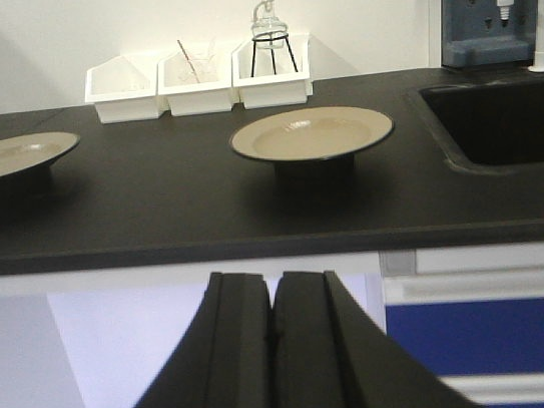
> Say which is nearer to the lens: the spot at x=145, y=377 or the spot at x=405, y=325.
The spot at x=405, y=325 is the nearer one.
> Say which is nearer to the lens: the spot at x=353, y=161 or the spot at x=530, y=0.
The spot at x=353, y=161 is the nearer one.
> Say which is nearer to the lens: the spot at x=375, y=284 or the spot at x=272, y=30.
The spot at x=375, y=284 is the nearer one.
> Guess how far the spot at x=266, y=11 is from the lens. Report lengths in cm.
101.9 centimeters, roughly.
